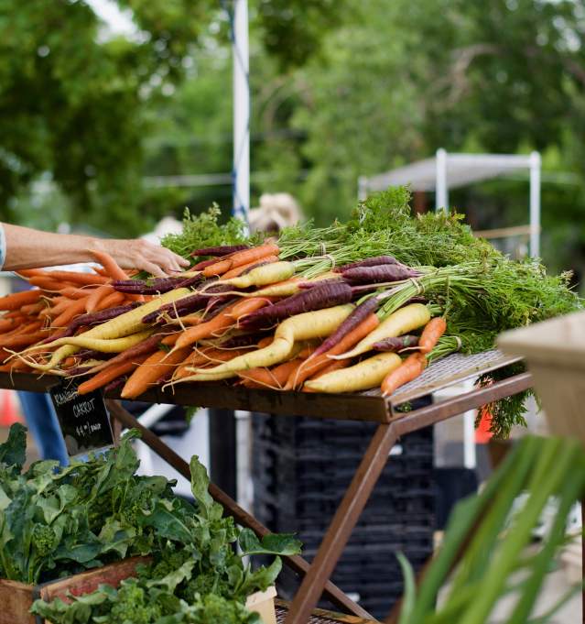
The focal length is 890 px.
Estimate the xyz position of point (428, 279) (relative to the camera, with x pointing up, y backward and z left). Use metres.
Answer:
(0.07, -1.98, -0.30)

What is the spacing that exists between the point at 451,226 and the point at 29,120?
24.1ft

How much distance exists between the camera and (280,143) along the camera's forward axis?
27.0 m

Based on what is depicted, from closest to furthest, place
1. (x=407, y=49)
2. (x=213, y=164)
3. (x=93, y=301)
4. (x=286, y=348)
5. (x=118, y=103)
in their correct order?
(x=286, y=348), (x=93, y=301), (x=118, y=103), (x=407, y=49), (x=213, y=164)

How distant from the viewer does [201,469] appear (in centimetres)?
206

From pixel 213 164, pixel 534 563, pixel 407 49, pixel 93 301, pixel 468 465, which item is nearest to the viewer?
pixel 534 563

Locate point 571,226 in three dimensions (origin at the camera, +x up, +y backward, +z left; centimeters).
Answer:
(213, -2228, -699)

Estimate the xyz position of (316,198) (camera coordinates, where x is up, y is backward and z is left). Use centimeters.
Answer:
(294, -2305, -62)

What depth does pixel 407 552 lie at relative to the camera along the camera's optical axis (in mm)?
3465

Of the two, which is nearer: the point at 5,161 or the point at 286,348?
the point at 286,348

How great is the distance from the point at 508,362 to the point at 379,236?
1.57ft

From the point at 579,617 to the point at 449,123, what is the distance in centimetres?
2137

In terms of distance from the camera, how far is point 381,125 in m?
20.5

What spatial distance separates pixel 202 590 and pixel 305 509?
5.39ft

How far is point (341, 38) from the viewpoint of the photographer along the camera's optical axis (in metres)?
20.2

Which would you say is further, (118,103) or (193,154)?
(193,154)

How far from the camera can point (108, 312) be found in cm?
217

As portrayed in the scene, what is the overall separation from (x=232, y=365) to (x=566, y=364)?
935 mm

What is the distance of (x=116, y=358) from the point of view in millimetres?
2021

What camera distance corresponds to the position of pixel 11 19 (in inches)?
276

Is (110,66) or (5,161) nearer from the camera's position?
(110,66)

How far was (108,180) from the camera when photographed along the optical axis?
912cm

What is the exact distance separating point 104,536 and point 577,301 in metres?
1.25
